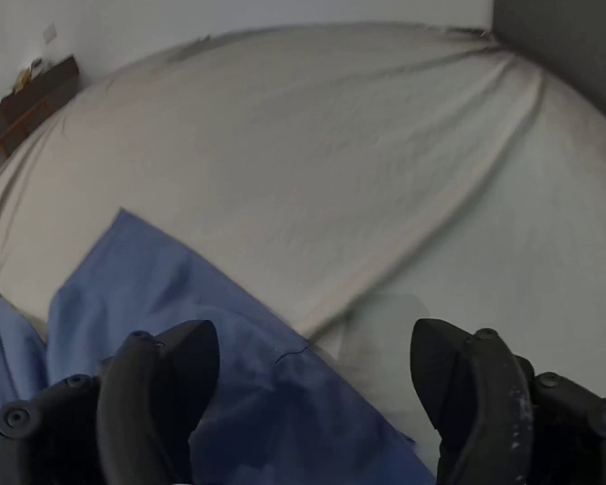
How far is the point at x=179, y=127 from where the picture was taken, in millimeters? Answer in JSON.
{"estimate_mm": 320}
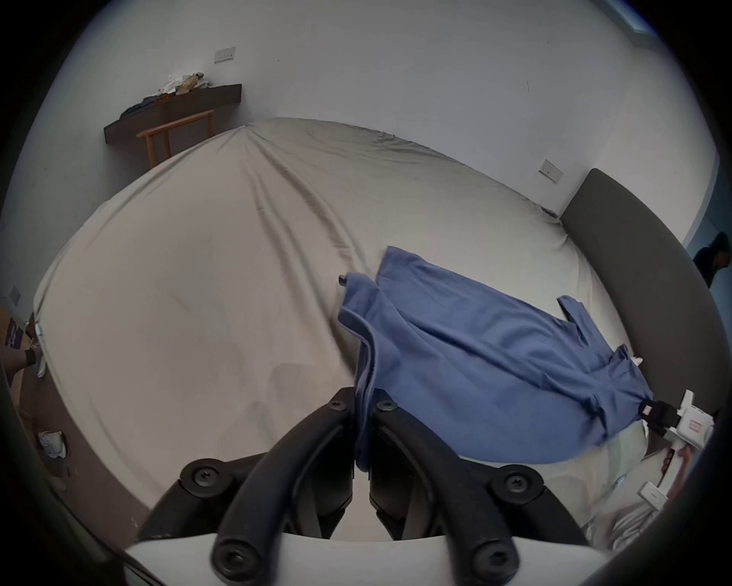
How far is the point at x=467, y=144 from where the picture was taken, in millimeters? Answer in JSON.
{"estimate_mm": 952}
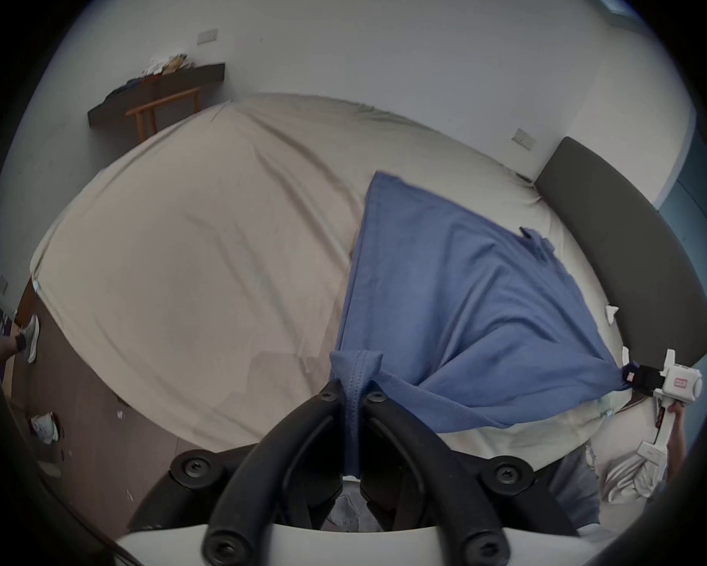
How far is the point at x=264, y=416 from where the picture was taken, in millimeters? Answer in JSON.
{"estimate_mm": 155}
